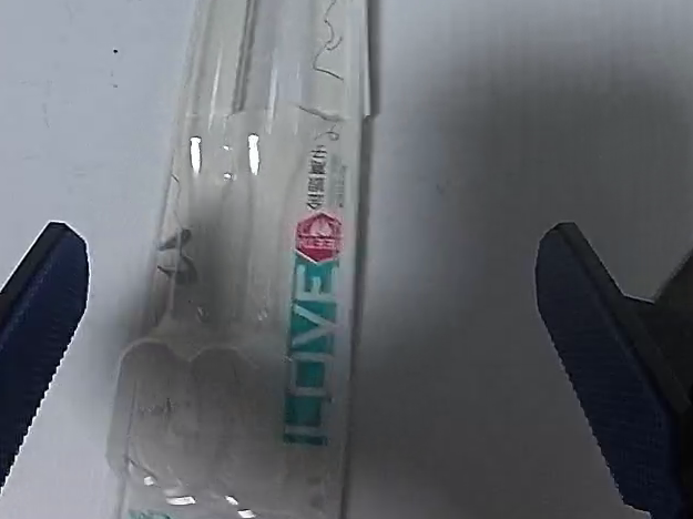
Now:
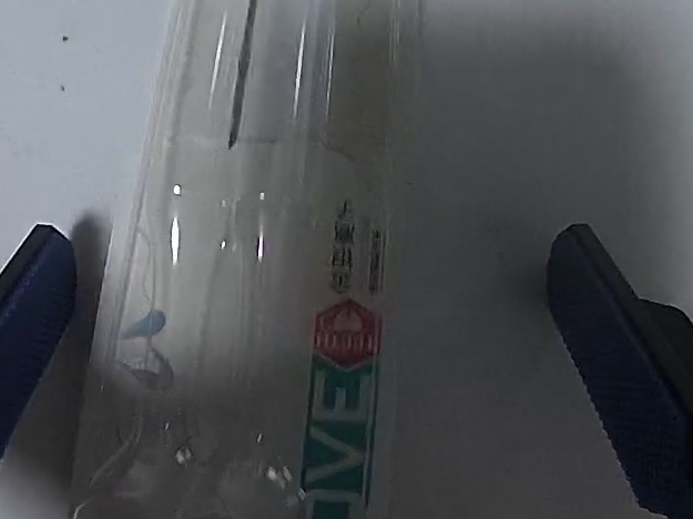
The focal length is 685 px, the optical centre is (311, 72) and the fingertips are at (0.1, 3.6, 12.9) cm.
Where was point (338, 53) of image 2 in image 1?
[311, 42]
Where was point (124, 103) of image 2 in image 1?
[158, 90]
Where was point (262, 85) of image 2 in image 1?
[257, 70]
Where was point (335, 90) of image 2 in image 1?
[309, 68]
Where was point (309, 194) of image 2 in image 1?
[292, 143]
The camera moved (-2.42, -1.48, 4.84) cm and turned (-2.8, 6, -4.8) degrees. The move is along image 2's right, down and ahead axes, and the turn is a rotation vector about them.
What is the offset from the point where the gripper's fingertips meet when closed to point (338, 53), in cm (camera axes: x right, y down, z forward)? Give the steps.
Match in image 1: (311, 42)
Lens distortion: small
Without the rotation = (311, 42) rotated by (2.8, -6, 4.8) degrees = (243, 5)
Shift in x = 243 - 338 = -95 px
Pixels from centre = 243 - 311 = -68 px
Depth = (focal length × move right - pixels from centre × move ahead) / shift = (685 × (-2.42) - (-68) × 4.84) / (-95) = (-1657.7 - (-329.12)) / (-95) = -1328.58 / (-95) = 14.0 cm
Right of the camera = (x - centre x) × depth / focal length = (338 - 311) × 14.0 / 685 = 0.6 cm
Down from the camera = (y - centre y) × depth / focal length = (53 - 72) × 14.0 / 685 = -0.4 cm
Offset = (right, down, depth) - fingertips = (0.6, -0.4, 14.0) - (0.1, 3.6, 12.9) = (0.5, -4.0, 1.1) cm
Would the fingertips close on that exact spot? no
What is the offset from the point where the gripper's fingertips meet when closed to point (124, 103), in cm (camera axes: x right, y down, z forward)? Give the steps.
Match in image 1: (158, 90)
Lens distortion: small
Without the rotation = (158, 90) rotated by (2.8, -6, 4.8) degrees = (81, 40)
Shift in y = 40 - 103 = -63 px
Pixels from centre = 40 - 72 = -32 px
Depth = (focal length × move down - pixels from centre × move ahead) / shift = (685 × (-1.48) - (-32) × 4.84) / (-63) = (-1013.8 - (-154.88)) / (-63) = -858.92 / (-63) = 13.6 cm
Right of the camera = (x - centre x) × depth / focal length = (124 - 311) × 13.6 / 685 = -3.7 cm
Down from the camera = (y - centre y) × depth / focal length = (103 - 72) × 13.6 / 685 = 0.6 cm
Offset = (right, down, depth) - fingertips = (-3.7, 0.6, 13.6) - (0.1, 3.6, 12.9) = (-3.8, -3.0, 0.7) cm
Would the fingertips close on that exact spot? no
